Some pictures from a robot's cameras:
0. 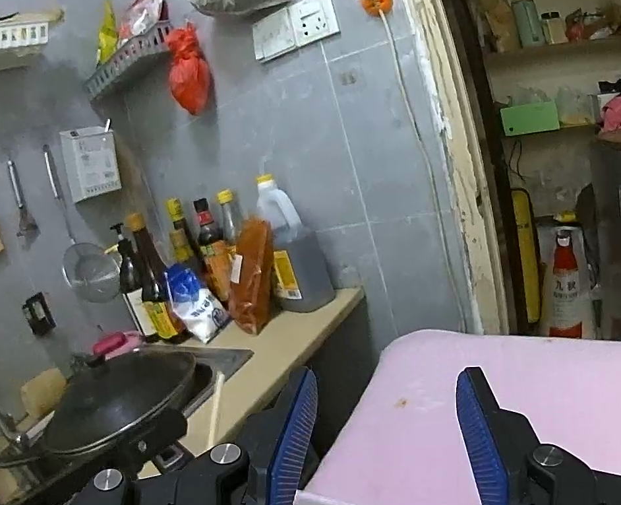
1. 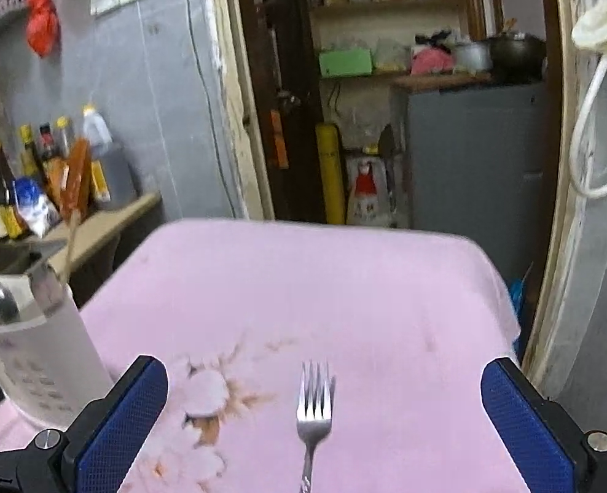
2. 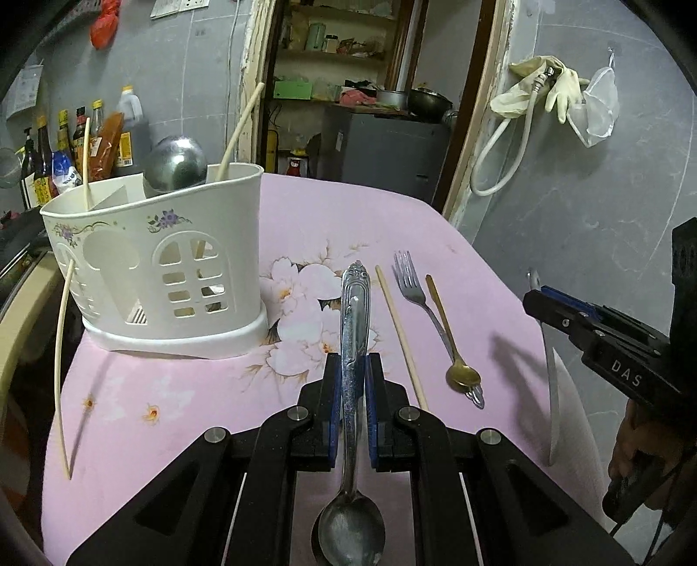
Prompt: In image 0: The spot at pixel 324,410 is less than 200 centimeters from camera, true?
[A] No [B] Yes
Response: B

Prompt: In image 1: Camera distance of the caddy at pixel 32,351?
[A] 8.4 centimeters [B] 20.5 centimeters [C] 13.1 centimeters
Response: B

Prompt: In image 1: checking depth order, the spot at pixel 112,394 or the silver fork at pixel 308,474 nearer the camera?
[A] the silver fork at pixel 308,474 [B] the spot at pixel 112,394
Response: B

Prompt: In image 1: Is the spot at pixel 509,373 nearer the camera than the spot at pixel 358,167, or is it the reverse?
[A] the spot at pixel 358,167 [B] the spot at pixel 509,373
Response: B

